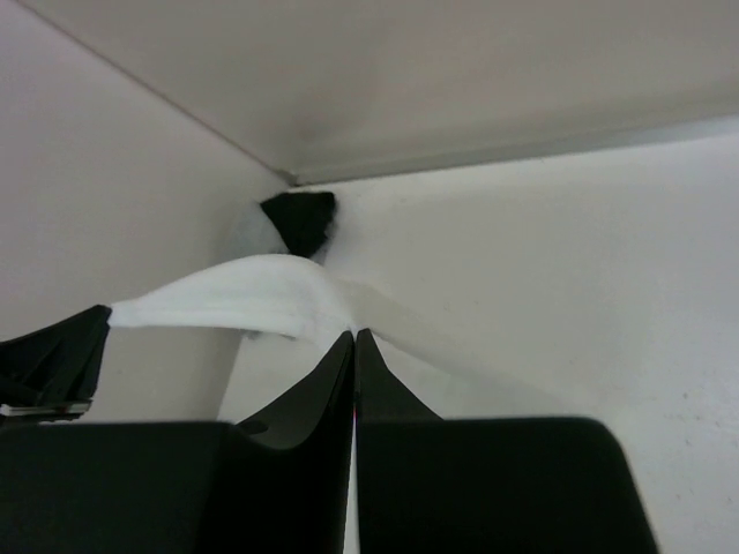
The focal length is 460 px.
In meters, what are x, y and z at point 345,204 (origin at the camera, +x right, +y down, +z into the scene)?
(-0.043, -0.129, 0.768)

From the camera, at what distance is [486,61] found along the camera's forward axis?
1.585 feet

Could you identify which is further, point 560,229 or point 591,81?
point 560,229

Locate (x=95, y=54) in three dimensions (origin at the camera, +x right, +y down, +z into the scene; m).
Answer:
(-0.427, -0.350, 0.693)

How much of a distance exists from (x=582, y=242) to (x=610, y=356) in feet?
0.421

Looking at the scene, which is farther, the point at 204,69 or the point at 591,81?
the point at 204,69

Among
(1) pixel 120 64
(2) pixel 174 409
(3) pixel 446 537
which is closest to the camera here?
(3) pixel 446 537

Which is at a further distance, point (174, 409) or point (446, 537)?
point (174, 409)

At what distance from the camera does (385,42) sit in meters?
0.495

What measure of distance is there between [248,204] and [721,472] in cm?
73.6

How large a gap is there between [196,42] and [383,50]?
0.264m

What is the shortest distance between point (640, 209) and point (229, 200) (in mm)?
704

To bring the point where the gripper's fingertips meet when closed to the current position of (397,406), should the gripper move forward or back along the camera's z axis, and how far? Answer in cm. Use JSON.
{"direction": "back", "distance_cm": 6.4}

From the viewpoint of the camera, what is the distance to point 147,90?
2.484 feet

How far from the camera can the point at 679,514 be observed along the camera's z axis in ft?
1.246

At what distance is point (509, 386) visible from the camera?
50.3 cm

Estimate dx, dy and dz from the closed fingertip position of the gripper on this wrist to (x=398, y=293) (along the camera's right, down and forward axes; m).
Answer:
(0.043, -0.002, 0.490)

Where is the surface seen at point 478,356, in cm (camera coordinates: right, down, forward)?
(12.7, 8.9, 53.8)

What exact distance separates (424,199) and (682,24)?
0.354 meters

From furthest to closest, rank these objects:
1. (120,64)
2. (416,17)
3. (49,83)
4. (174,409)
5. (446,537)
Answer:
(174,409)
(120,64)
(49,83)
(416,17)
(446,537)

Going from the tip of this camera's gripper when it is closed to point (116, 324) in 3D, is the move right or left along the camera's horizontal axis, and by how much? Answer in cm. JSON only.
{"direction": "left", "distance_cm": 20.5}

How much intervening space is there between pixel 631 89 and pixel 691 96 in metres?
0.057

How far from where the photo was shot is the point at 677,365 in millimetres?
413

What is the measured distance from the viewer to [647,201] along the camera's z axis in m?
0.474

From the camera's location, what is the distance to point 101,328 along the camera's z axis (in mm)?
369

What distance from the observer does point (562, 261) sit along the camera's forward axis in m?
0.510

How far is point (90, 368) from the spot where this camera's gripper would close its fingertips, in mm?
323
